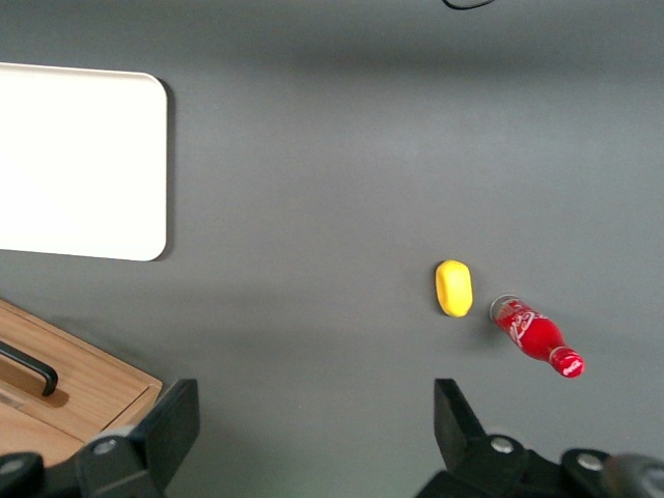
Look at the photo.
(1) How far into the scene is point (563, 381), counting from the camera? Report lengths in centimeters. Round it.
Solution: 61 cm
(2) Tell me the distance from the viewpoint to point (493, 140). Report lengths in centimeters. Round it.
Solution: 56 cm
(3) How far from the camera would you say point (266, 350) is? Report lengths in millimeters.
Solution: 610 mm
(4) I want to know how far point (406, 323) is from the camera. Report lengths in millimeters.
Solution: 603 mm
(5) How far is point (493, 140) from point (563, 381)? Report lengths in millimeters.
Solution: 383 mm
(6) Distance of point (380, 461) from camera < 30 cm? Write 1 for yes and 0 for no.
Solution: 0
